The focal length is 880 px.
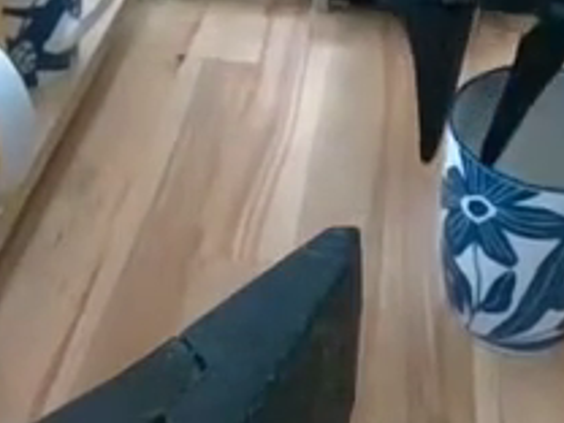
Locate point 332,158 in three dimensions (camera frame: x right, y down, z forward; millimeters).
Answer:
(29, -30, 498)

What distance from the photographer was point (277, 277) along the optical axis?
0.297ft

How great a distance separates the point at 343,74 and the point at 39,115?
18.9 cm

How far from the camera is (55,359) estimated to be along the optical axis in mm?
405

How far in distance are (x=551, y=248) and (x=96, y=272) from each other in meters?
0.218

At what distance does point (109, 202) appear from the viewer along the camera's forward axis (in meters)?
0.476

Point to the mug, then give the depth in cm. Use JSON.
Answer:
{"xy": [543, 231], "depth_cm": 32.8}

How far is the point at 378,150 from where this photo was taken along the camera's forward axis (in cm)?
50.0

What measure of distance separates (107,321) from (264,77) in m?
0.202

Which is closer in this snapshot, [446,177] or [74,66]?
[446,177]

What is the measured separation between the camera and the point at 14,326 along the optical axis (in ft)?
1.373

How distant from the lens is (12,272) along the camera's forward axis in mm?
442

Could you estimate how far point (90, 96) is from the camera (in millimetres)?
545

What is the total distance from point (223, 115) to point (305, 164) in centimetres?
6.6

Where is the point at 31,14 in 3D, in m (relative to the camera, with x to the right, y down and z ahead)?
(-0.116, -0.093, 0.431)

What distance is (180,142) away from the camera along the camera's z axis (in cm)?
51.0
